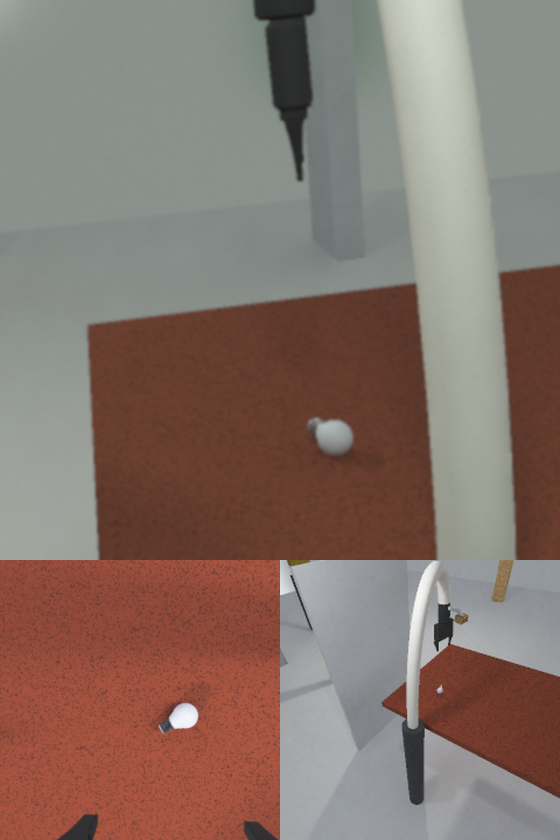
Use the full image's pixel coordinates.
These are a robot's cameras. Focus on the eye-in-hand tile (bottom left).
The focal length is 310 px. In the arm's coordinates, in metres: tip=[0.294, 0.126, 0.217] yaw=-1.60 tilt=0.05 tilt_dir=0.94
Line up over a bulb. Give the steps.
Bulb: at (180, 718)
Spot straight below the gripper: (167, 727)
Offset right in the picture: about 0.014 m
Offset up in the picture: about 0.011 m
Picture right, in the arm's axes = (cos(yaw), sin(yaw)) = (cos(-1.60), sin(-1.60)) = (-0.029, -1.000)
Picture up, in the arm's axes = (-sin(yaw), cos(yaw)) = (1.000, -0.029)
Move = offset right * picture right + offset up * picture up = 0.014 * (-0.029, -1.000) + 0.011 * (1.000, -0.029) = (0.011, -0.014) m
Target = tip + move = (0.294, 0.126) + (0.011, -0.014) = (0.305, 0.112) m
Distance to move = sqrt(0.011^2 + (-0.014)^2) = 0.018 m
Lined up to begin with (within 0.02 m)? 0.018 < 0.02, so yes
